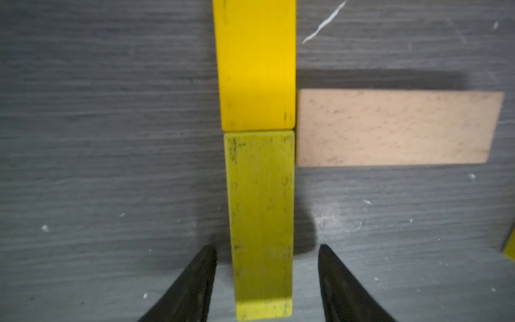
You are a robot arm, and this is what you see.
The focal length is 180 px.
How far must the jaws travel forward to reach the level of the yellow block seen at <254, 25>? 0.007m
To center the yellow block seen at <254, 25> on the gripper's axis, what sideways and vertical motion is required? left 0.002m and up 0.097m
